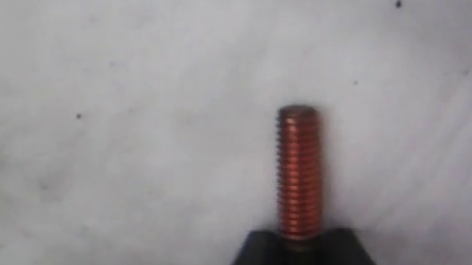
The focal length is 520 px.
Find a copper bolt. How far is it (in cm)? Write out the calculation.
Pixel: (300, 168)
Opposite edges: (300, 105), (300, 239)
Span in pixels = 239 − 105 = 134 px
Actual span ≈ 2.8 cm
Distance from the camera = focal length × actual span ÷ span in pixels = 520 × 2.8 ÷ 134 = 10.9 cm
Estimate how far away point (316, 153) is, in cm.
10.8
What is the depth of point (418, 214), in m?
0.117
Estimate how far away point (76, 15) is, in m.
0.111
